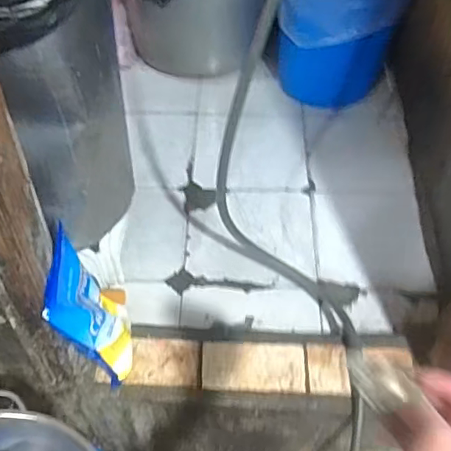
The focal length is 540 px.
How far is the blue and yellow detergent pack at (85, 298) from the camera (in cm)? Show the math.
Opposite edges: (58, 223), (117, 386)
Actual size ≈ 31.9 cm
Size in the image = √((117 − 58)² + (386 − 223)²) = 173 px
Distance = focal length × actual size ÷ size in the image = 540 × 31.9 ÷ 173 = 99.6 cm
